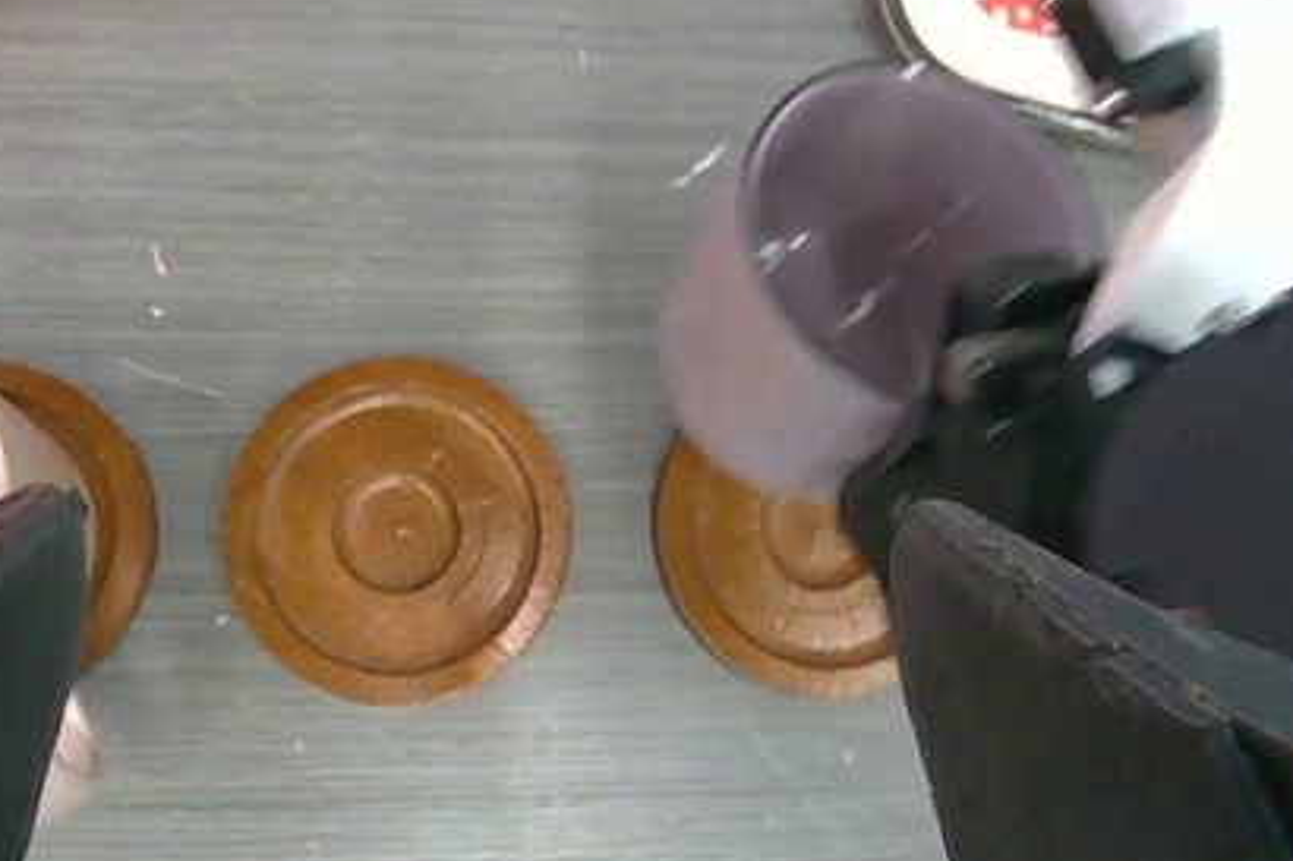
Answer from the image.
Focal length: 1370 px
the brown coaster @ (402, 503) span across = 10.7 cm
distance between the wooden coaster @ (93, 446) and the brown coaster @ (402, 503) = 9.7 cm
